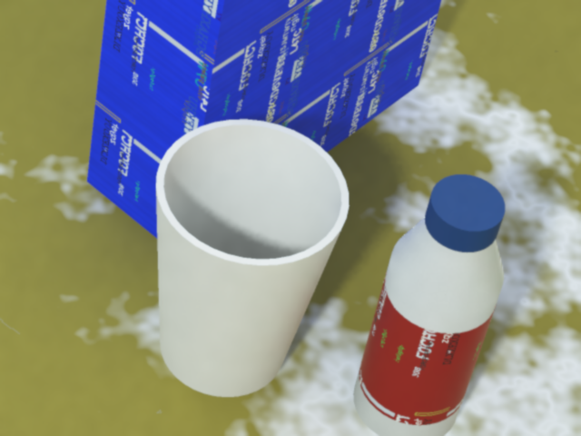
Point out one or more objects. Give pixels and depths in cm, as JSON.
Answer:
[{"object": "bottle", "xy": [433, 312], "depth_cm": 84.9}]

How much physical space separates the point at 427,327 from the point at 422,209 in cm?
16.0

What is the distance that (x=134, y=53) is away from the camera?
35.73 inches

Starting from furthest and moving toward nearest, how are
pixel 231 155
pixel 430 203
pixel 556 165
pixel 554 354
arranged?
pixel 556 165
pixel 554 354
pixel 231 155
pixel 430 203

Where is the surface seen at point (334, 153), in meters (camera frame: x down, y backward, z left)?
(-0.031, -1.025, -0.021)

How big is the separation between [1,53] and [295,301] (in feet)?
0.817

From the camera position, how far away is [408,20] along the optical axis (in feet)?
3.292

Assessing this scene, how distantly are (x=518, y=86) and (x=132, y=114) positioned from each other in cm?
23.5

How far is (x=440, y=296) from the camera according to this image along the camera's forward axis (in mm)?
844

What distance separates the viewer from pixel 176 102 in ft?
2.969

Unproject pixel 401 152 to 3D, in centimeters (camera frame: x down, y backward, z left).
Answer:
(-3.2, -103.2, -5.4)

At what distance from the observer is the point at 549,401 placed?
94.4 centimetres

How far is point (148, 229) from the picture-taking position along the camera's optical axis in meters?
0.973

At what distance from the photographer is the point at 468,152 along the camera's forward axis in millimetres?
1039

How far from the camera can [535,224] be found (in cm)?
101.3

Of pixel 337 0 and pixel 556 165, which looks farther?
pixel 556 165

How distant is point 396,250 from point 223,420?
0.115 m

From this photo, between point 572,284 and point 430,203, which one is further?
point 572,284
